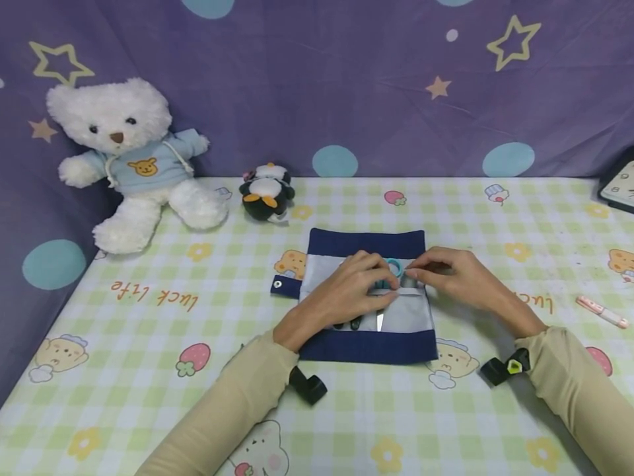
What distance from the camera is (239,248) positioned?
20.78 inches

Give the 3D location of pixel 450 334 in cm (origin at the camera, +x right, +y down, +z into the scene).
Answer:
(17.8, 14.3, 40.6)

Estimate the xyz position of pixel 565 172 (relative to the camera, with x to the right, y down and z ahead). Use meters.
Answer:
(0.453, -0.133, 0.534)

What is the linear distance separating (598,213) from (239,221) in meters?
0.618

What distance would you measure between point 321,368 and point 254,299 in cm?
14.3

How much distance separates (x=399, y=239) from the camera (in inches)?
19.16

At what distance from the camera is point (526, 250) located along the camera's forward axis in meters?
0.468

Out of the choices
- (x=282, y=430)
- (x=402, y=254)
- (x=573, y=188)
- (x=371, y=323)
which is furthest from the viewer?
(x=573, y=188)

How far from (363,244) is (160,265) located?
0.326 meters

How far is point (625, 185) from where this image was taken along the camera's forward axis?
1.561 feet

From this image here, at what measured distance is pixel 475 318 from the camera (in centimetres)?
41.2

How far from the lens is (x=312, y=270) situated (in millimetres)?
484

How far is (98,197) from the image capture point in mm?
571

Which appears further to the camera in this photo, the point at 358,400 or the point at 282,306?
the point at 282,306

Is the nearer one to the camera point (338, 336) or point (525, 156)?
point (338, 336)

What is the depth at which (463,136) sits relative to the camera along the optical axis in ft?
1.672

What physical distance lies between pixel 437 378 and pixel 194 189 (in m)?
0.484

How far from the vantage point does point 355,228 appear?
528 mm

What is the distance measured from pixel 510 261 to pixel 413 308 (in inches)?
7.16

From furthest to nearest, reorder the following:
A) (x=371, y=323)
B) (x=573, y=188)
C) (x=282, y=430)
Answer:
(x=573, y=188) → (x=371, y=323) → (x=282, y=430)

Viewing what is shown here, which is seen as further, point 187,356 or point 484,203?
point 484,203

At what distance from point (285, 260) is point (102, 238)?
0.269 meters

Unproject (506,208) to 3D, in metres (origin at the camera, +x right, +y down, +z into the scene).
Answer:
(0.330, -0.056, 0.521)
